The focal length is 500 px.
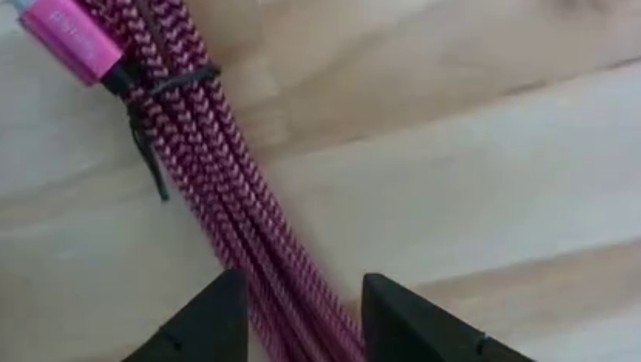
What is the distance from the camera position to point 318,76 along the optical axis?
139 mm

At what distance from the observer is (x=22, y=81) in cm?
12.9

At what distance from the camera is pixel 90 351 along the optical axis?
0.178 m

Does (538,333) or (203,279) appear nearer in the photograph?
(203,279)

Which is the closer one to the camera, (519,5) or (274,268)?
(519,5)

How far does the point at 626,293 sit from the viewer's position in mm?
192

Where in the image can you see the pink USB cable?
[215, 186]

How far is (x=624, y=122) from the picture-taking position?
158mm

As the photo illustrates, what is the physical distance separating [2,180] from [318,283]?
10.4cm

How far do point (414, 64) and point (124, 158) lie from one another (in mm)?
87

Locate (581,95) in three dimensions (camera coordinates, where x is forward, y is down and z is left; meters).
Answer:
(0.151, -0.024, -0.073)

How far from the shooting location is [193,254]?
0.162m

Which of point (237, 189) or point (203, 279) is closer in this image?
point (237, 189)

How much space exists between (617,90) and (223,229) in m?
0.120

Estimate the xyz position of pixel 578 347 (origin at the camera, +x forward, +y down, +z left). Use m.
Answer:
(0.204, 0.065, -0.100)

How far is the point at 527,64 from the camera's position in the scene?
14.5cm

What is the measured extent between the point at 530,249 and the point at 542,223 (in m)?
0.011

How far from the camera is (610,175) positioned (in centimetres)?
16.6
